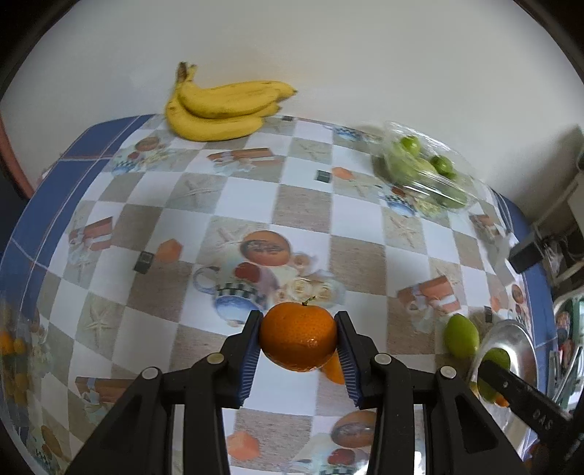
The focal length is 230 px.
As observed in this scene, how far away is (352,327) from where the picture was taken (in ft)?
0.327

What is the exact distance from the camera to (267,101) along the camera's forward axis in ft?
0.911

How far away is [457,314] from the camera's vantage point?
197mm

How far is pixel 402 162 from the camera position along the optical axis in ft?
0.883

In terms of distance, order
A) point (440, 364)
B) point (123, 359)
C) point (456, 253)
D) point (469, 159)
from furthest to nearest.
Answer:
point (469, 159), point (456, 253), point (440, 364), point (123, 359)

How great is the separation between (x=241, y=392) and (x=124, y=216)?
267 millimetres

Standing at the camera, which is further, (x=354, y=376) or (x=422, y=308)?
(x=422, y=308)

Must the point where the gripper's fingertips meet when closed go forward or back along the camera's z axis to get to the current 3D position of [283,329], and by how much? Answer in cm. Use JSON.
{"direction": "back", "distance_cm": 3.3}

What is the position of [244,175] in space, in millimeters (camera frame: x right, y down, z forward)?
(-66, -104, 267)

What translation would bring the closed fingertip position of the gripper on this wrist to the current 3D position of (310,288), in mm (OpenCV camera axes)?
(13, -5, 82)

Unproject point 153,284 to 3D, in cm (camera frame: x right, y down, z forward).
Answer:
(-14.2, 2.7, 19.0)

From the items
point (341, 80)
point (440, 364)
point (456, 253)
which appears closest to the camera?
point (440, 364)

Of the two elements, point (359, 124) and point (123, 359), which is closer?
point (123, 359)

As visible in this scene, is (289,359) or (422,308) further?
(422,308)

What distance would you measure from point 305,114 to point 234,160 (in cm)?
18.4

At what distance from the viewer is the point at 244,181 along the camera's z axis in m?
0.262

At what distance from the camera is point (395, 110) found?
1.047 feet

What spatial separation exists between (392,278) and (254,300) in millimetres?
147

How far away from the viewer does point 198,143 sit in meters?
0.294

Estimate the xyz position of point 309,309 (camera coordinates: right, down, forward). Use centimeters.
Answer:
(0.6, 2.5, 10.5)

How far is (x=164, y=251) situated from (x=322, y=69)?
36.6 centimetres

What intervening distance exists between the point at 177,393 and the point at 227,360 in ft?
0.081

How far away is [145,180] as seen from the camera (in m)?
0.247

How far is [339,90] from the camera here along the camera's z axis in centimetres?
30.8

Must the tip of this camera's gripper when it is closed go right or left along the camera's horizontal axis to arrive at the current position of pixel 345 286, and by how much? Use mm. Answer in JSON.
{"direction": "right", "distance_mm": 49}

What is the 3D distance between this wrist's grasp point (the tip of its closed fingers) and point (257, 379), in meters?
0.085

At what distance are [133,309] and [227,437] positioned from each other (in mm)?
149
